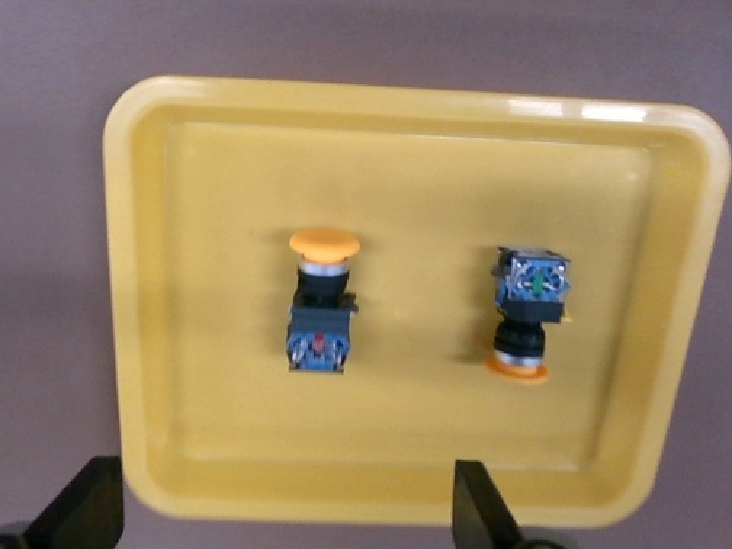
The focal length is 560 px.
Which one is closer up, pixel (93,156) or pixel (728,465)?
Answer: pixel (93,156)
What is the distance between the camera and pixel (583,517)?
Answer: 0.375 m
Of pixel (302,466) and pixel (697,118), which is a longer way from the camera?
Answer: pixel (302,466)
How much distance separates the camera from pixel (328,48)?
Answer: 0.303 m
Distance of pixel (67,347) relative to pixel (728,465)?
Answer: 0.449 m
